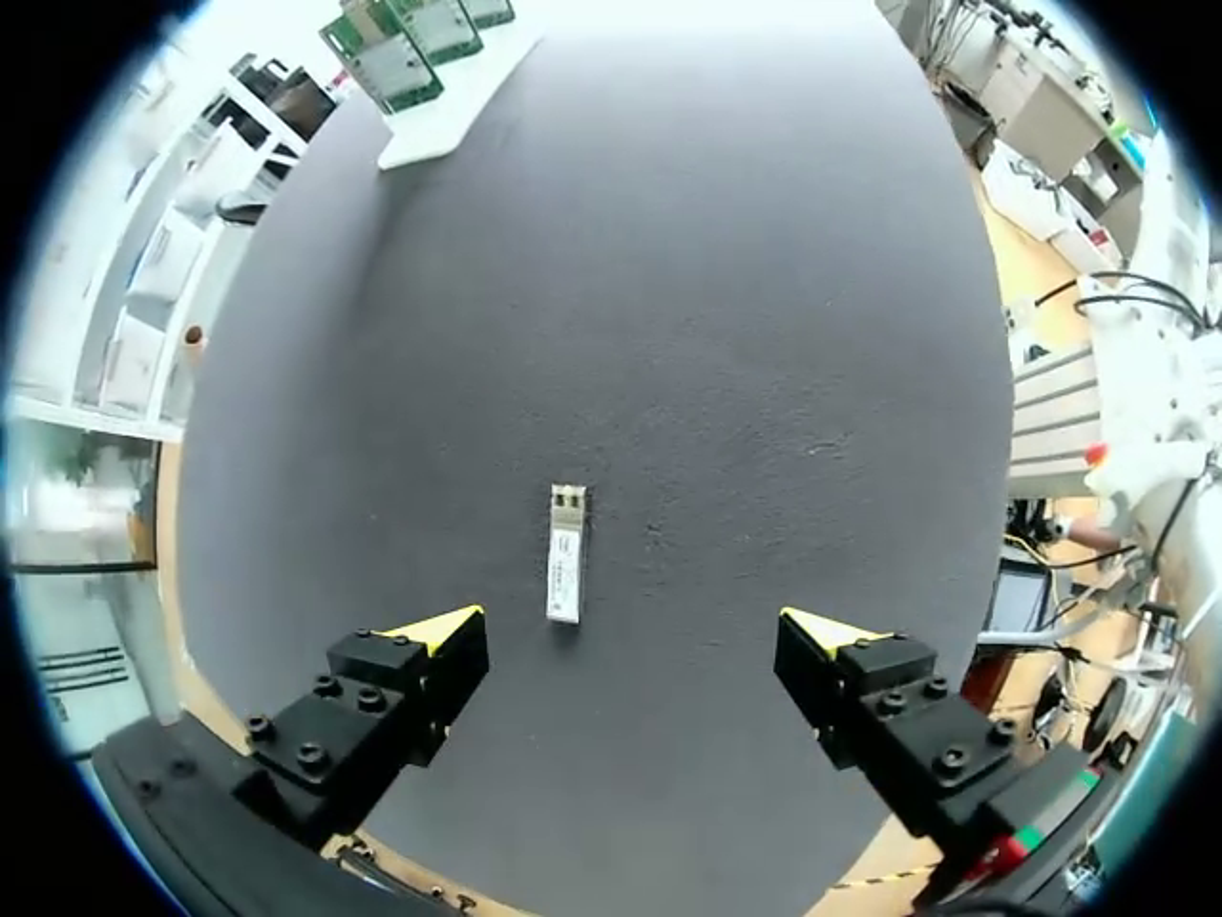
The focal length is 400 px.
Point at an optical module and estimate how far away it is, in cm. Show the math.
Position in the image: (568, 554)
Edges: (562, 623), (569, 483)
Size in pixels = sqrt((569 - 562)**2 + (623 - 483)**2) = 140 px
Real size ~ 5.8 cm
Depth = focal length * real size / size in pixels = 400 * 5.8 / 140 = 16.6 cm
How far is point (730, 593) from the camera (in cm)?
15.6
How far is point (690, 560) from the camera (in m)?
0.159
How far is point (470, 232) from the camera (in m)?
0.188
